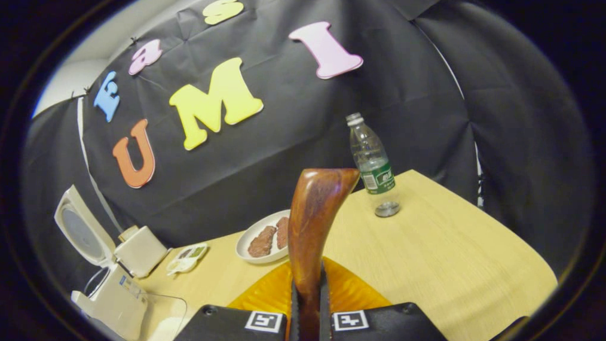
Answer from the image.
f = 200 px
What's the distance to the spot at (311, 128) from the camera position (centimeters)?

approx. 64.9 cm

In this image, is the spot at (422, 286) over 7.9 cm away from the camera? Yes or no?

yes

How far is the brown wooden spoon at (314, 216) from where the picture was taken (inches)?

approx. 3.4 in

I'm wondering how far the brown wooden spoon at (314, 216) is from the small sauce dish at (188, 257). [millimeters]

approx. 634 mm

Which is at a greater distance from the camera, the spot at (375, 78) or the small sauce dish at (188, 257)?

the spot at (375, 78)

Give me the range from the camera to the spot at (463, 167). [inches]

approx. 23.9 in

